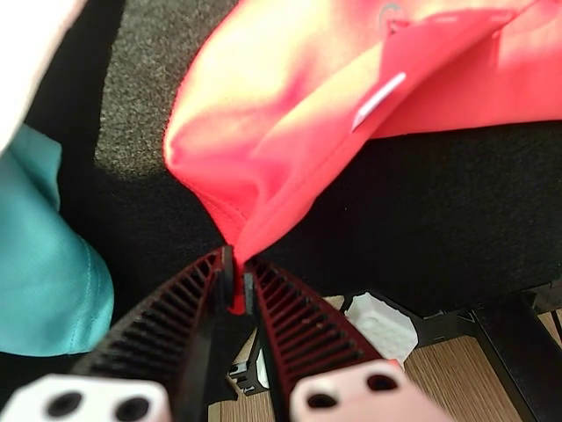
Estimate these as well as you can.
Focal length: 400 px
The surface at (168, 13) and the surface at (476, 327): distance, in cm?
25.3
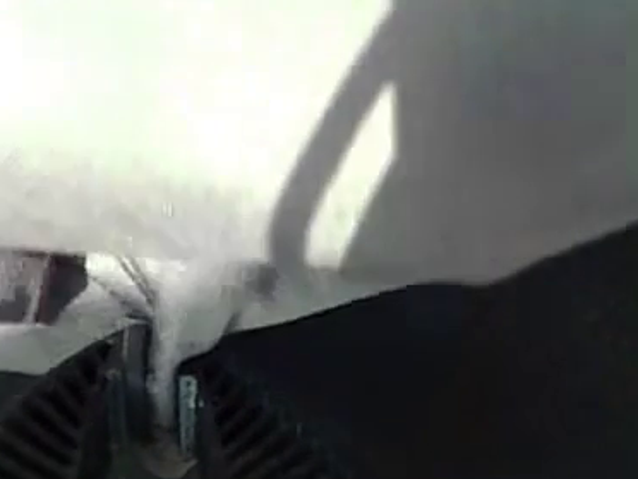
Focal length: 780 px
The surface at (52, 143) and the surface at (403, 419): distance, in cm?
10.8
